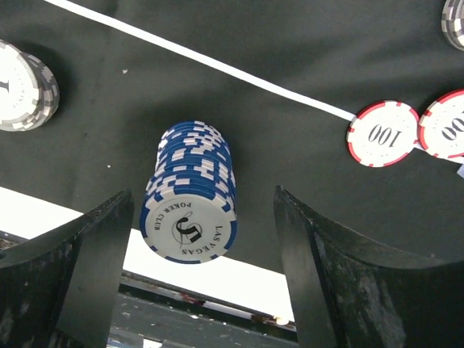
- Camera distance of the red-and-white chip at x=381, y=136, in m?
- 0.177 m
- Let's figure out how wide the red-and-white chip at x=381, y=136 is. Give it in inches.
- 1.5 in
